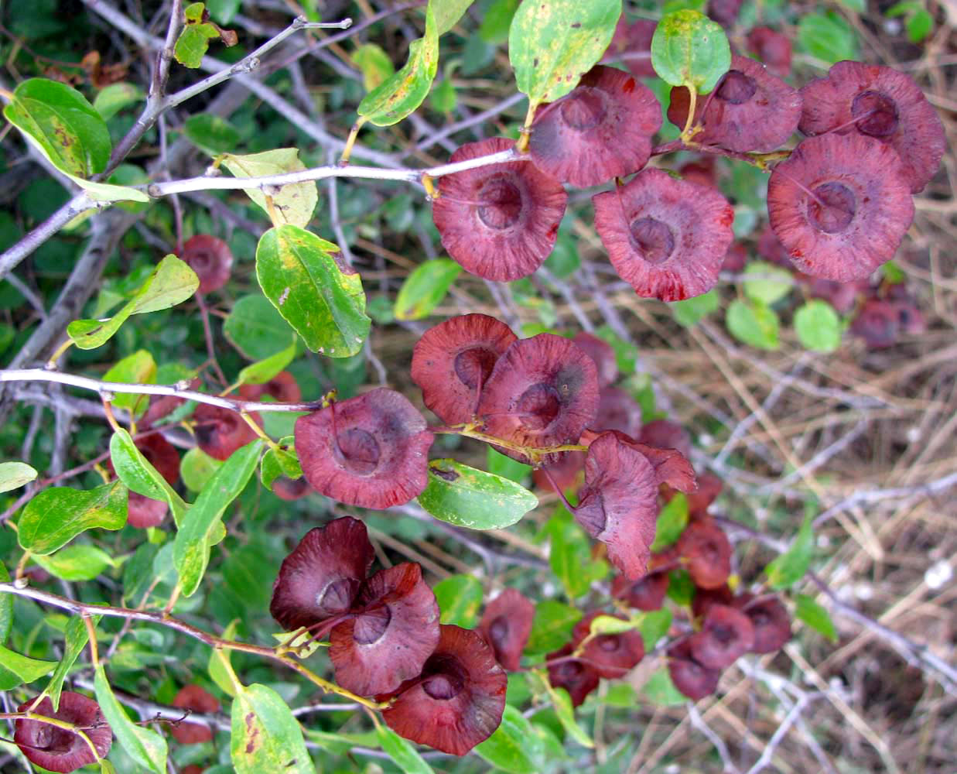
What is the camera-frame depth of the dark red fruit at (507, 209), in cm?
23.6
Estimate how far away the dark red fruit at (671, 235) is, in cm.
23.1
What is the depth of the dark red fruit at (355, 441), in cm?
22.4
